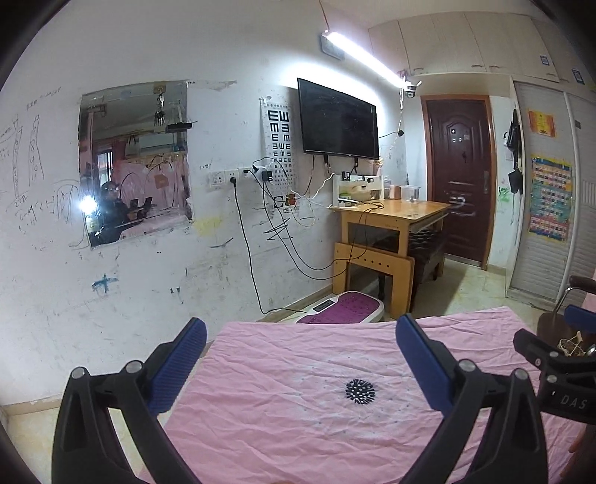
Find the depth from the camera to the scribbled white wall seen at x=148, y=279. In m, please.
Somewhere near 0.963m.

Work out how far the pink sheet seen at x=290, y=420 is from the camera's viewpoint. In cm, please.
Estimated at 20.2cm.

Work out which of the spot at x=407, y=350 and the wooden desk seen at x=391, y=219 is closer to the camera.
The spot at x=407, y=350 is the nearer one.

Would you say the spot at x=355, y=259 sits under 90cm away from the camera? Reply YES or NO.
NO

